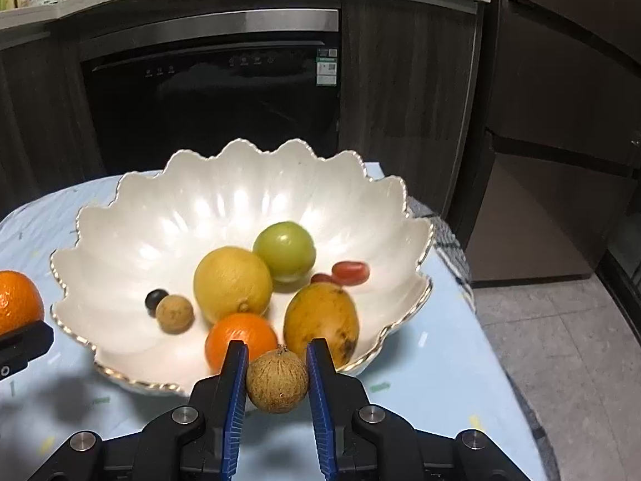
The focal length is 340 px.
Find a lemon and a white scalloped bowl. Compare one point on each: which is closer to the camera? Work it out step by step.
Lemon: at (232, 280), depth ~ 21.1 cm
White scalloped bowl: at (137, 245), depth ~ 30.2 cm
Depths: 21.1 < 30.2
Closer: lemon
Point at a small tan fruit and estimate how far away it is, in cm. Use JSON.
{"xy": [278, 375], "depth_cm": 10.6}
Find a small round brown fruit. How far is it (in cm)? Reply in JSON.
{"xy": [174, 312], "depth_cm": 23.2}
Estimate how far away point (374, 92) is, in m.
0.674
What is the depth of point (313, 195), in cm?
33.6
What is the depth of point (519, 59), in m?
0.504
